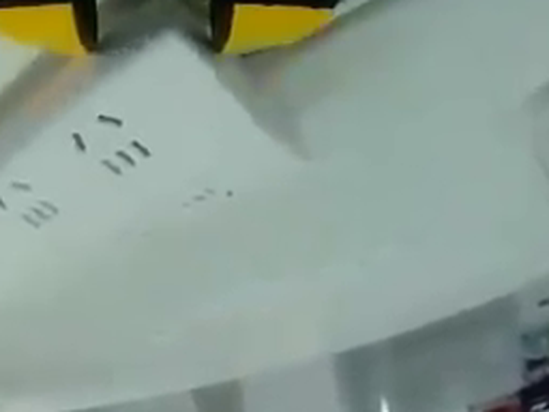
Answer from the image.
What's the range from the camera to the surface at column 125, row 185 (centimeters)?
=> Roughly 14.5 centimetres.
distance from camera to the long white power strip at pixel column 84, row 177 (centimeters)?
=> Roughly 13.8 centimetres.
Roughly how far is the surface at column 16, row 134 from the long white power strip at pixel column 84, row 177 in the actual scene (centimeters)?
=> Roughly 2.7 centimetres.
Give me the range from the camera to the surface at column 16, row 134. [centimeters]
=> Roughly 12.7 centimetres.
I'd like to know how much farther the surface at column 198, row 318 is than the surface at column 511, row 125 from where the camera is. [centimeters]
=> Roughly 21.0 centimetres.
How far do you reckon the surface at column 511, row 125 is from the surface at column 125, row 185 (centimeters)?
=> Roughly 21.6 centimetres.
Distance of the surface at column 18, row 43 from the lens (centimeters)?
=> Roughly 11.9 centimetres.
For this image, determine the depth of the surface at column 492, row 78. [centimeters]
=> Roughly 19.6 centimetres.
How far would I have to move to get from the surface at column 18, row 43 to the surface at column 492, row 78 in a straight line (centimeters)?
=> Roughly 19.9 centimetres.
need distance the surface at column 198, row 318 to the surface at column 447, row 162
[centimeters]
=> Roughly 29.7 centimetres.
